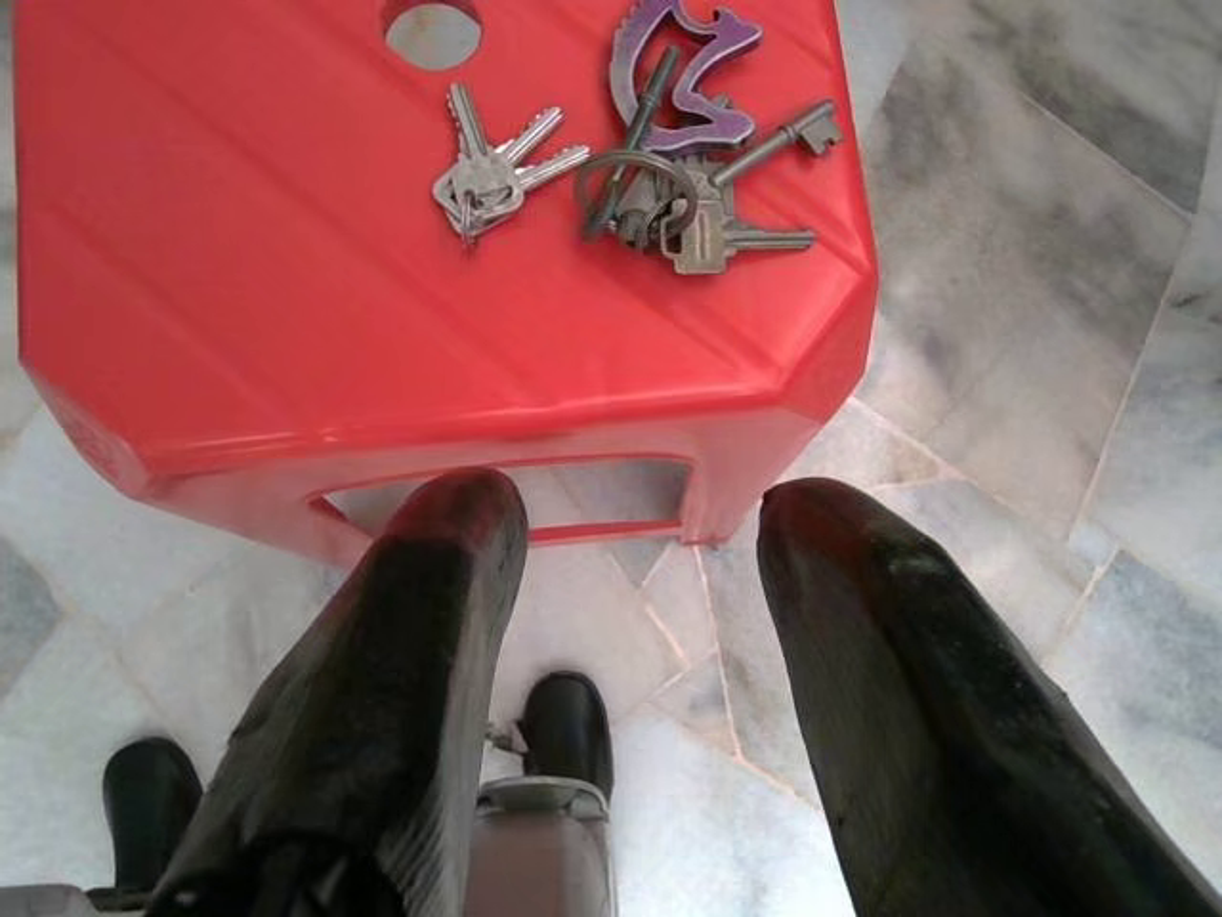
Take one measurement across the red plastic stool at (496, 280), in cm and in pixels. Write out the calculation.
Actual span ≈ 25.8 cm
Opposite edges: (21, 280), (875, 280)
Span in pixels = 875 − 21 = 854 px
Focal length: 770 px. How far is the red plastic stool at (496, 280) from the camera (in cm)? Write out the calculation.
Depth = focal length × actual span ÷ span in pixels = 770 × 25.8 ÷ 854 = 23.3 cm
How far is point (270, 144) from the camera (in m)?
0.233
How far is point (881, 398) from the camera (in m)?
0.681
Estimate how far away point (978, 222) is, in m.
0.710
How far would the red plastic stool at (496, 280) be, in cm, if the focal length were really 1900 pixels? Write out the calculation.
Depth = focal length × actual span ÷ span in pixels = 1900 × 25.8 ÷ 854 = 57.4 cm
